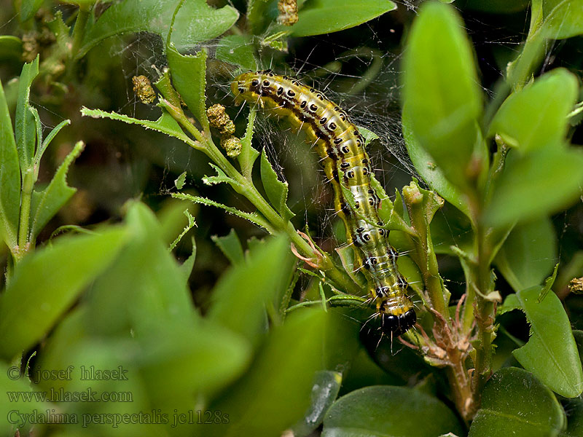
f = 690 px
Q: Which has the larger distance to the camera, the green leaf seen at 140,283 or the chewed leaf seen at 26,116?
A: chewed leaf
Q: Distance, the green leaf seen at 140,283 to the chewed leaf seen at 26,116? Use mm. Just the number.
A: 36
